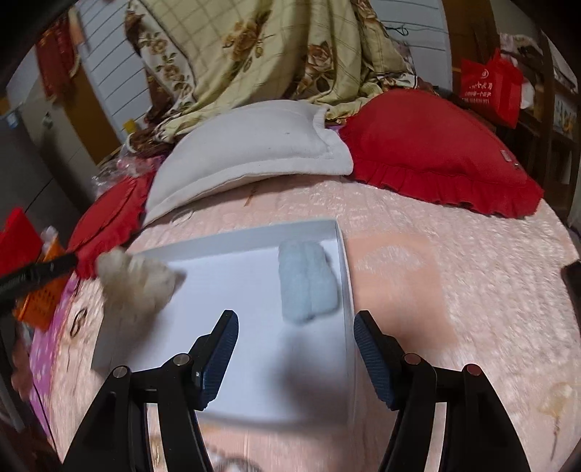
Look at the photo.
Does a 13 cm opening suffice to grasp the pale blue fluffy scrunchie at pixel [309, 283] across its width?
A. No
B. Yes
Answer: B
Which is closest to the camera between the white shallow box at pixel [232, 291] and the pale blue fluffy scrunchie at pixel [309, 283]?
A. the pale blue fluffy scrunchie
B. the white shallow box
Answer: A
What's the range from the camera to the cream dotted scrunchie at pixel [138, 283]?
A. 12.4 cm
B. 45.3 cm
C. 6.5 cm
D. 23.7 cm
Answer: D
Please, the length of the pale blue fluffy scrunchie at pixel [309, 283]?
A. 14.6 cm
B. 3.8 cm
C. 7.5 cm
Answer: C
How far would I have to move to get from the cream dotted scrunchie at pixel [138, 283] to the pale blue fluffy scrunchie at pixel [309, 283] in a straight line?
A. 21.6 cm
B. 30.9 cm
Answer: A
